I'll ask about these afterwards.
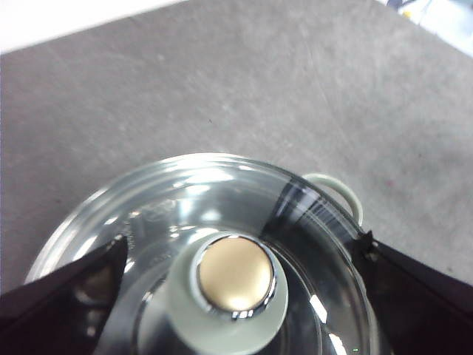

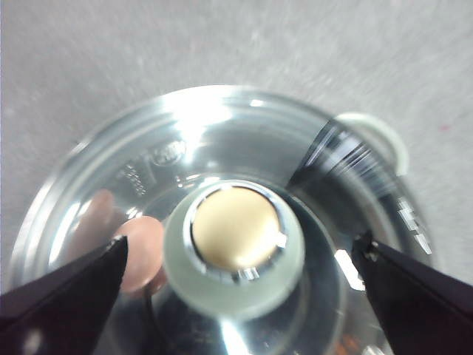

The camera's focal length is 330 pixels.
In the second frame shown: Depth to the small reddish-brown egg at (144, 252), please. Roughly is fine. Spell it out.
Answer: ten inches
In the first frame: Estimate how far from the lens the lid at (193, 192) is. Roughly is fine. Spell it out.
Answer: twelve inches
